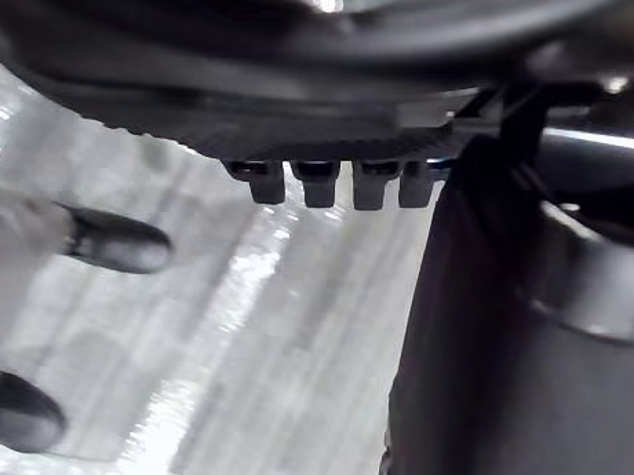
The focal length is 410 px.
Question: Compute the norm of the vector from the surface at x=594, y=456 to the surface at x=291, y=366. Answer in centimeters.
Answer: 63.8 centimeters

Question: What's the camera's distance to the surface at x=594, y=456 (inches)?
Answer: 1.8 inches

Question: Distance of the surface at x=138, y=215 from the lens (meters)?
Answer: 0.592 meters

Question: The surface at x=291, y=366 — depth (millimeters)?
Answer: 653 millimeters

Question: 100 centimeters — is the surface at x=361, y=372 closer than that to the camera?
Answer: Yes

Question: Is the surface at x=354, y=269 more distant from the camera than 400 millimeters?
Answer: Yes

